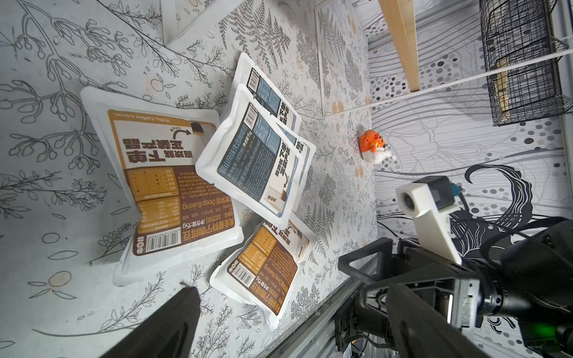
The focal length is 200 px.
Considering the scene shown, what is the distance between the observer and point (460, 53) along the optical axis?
0.624m

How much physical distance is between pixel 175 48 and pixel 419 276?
0.949 ft

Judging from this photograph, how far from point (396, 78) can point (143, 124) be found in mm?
818

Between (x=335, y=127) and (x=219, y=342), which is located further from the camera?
(x=335, y=127)

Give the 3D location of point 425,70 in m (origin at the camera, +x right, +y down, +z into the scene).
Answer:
(0.453, -0.344, 0.677)

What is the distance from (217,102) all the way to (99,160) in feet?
0.363

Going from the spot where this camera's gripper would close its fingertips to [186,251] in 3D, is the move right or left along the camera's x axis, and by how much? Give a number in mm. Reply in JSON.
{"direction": "left", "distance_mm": 77}

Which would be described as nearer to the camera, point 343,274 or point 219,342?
point 219,342

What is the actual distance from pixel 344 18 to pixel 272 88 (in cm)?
43.9

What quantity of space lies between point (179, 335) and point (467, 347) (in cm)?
10.0

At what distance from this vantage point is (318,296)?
1.137 feet

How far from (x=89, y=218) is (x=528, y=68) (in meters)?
0.786

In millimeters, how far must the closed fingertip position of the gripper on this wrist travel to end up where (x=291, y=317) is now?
230

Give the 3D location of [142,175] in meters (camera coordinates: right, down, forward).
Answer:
(-0.093, -0.003, 0.128)

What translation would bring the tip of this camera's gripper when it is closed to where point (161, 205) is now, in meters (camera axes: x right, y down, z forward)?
(-0.084, -0.035, 0.037)

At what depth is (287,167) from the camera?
0.796 feet

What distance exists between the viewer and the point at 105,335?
0.130m

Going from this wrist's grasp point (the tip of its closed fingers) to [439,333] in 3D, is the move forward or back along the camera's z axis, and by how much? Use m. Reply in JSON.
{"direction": "back", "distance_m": 0.034}

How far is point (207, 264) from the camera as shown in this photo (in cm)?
19.0

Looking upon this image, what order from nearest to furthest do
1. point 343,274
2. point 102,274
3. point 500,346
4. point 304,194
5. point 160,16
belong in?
point 102,274 < point 160,16 < point 304,194 < point 343,274 < point 500,346

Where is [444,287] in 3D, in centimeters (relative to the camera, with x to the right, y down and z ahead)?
(13.7, 8.9, 17.9)

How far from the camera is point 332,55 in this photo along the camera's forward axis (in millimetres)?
456

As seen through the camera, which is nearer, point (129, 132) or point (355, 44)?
point (129, 132)

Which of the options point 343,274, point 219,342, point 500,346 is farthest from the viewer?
point 500,346

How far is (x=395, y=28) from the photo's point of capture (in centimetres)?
17.3

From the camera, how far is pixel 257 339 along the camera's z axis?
9.14 inches

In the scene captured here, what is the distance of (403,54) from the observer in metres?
0.214
